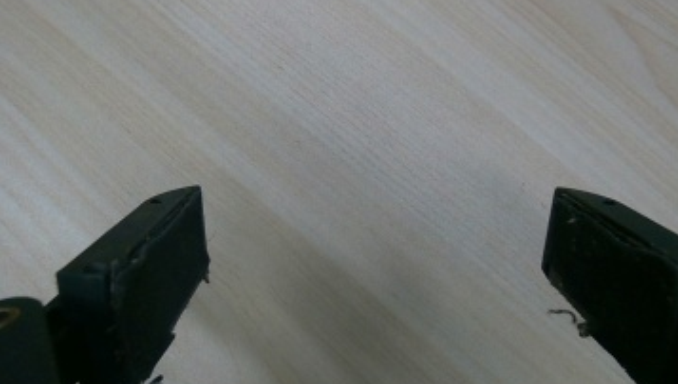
What's the distance from my viewpoint to the spot at [164, 122] (centimeters)?
13.9 cm
need distance the spot at [149, 122] to the spot at [213, 181]
[centimeters]
3.0 cm
What is the distance between the spot at [582, 177] and the spot at [302, 160], measured point to point (centimeters)?
10.2 cm
How far does the spot at [673, 10] sit from the spot at [164, 122] (centimeters)?
20.7 cm
What's nearer the camera in this picture, the spot at [213, 181] or the spot at [673, 10]?
The spot at [213, 181]
What depth does the camera see the spot at [378, 223] at (centimeters)?
14.0 cm
Estimate the distance from the camera to the spot at [149, 122]. [centimeters]
13.8 cm
Estimate the camera's range to the spot at [302, 160]. [centimeters]
14.1 cm
